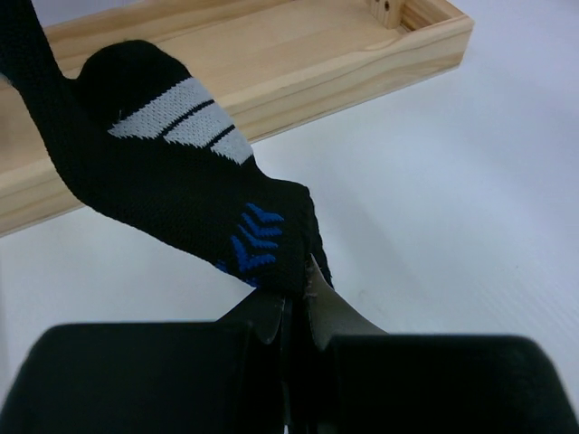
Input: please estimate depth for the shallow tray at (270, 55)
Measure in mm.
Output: 419mm
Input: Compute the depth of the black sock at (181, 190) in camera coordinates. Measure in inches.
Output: 4.3in
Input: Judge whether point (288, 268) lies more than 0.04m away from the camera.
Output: Yes
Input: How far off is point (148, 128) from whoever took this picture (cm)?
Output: 12.1cm
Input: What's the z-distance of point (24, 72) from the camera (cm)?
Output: 8.9cm
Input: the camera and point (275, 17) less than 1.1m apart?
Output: Yes
